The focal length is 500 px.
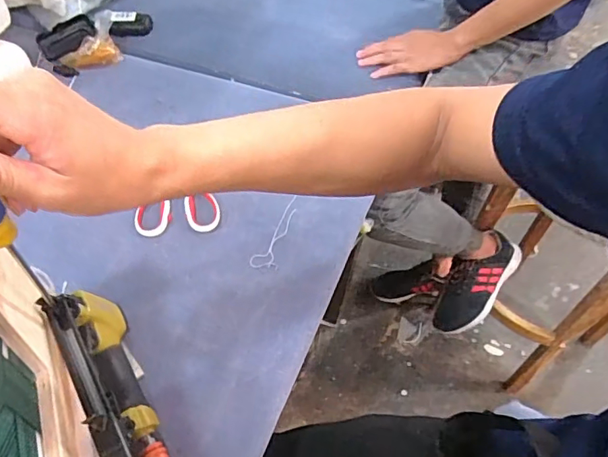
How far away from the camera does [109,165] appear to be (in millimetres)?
283

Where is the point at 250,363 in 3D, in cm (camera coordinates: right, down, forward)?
(-6.7, 16.4, 59.6)

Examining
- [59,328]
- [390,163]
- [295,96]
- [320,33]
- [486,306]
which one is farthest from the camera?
[486,306]

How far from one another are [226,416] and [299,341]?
13.1 cm

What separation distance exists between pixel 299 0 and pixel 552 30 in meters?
0.519

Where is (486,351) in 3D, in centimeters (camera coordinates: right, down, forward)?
(53.4, 37.0, 155.0)

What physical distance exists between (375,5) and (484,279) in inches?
26.24

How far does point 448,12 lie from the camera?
1034mm

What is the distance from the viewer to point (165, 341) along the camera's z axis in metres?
0.612

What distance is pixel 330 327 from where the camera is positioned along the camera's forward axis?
1573 mm

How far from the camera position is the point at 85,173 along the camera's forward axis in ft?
0.895

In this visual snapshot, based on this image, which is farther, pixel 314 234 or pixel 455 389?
pixel 455 389

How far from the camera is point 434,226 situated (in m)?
1.037

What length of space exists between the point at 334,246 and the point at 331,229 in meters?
0.027

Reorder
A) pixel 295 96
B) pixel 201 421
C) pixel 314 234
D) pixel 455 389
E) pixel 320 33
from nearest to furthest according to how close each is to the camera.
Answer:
pixel 201 421
pixel 314 234
pixel 295 96
pixel 320 33
pixel 455 389

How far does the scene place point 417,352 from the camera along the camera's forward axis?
153.2cm

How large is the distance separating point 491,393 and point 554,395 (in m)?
0.233

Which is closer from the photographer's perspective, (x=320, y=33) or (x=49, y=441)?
(x=49, y=441)

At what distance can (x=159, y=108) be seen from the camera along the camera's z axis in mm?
952

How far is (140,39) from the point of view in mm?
1045

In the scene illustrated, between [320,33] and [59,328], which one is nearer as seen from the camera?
[59,328]

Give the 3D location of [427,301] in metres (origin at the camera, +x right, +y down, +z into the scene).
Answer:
(0.381, 0.236, 1.635)

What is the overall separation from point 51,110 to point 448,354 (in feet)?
4.797
